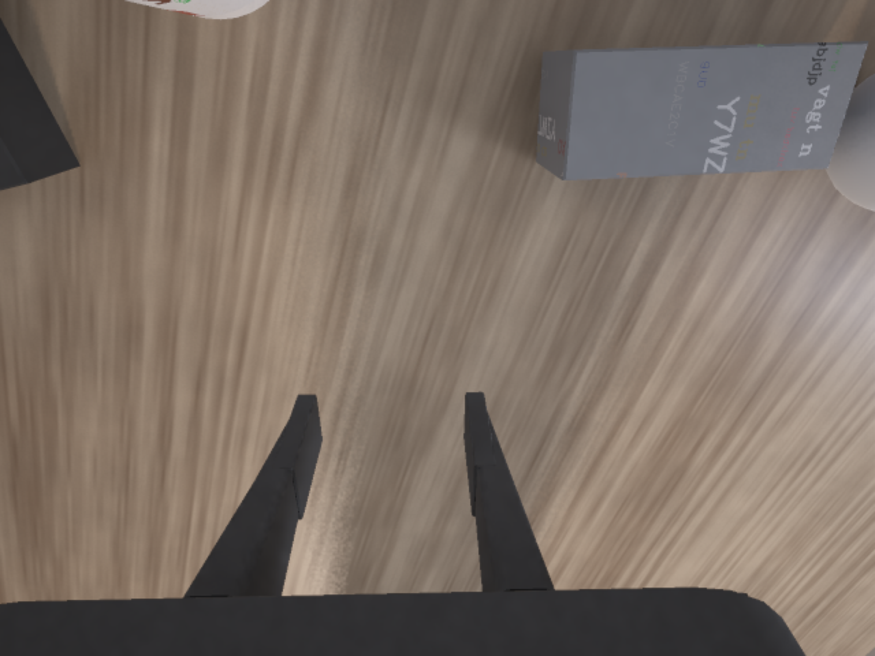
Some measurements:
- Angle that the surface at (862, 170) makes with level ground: 76 degrees
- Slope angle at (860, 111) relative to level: 89 degrees
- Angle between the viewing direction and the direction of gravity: 28 degrees
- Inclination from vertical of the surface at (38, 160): 0 degrees
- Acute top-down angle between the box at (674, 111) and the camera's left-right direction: 2 degrees
